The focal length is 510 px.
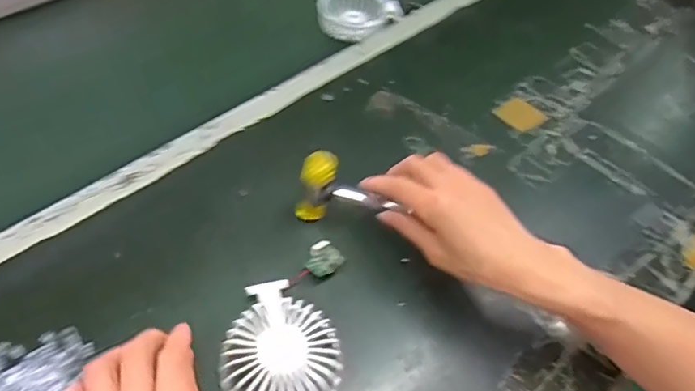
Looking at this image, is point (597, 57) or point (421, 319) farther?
point (597, 57)

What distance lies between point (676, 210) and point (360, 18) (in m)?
0.436

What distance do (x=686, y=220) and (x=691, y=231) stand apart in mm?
12

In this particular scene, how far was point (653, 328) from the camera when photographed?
358 mm

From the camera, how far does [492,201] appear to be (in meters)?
0.399

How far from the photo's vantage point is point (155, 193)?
1.526ft

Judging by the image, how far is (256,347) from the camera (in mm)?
360

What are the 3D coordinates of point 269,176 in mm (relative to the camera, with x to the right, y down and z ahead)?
(-76, -18, 488)

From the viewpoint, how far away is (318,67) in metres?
0.605

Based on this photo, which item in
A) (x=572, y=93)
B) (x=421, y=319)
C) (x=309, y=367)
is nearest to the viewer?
(x=309, y=367)

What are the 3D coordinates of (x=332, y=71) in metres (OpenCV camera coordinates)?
(-0.018, -0.145, 0.591)

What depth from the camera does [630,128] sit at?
0.694m

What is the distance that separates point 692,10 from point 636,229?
482mm

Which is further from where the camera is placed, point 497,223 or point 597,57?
point 597,57

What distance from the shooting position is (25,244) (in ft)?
1.386

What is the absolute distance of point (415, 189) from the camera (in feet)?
1.299

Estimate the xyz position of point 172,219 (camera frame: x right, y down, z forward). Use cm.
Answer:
(-15.8, 2.2, 45.5)

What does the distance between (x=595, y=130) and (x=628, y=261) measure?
16.0 cm

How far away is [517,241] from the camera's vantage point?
37.7 centimetres

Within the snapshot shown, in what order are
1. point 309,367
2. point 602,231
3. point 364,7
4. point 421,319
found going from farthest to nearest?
1. point 364,7
2. point 602,231
3. point 421,319
4. point 309,367

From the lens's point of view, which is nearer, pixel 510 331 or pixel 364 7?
pixel 510 331

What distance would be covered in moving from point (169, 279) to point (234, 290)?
0.181 feet

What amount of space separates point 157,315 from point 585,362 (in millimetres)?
345
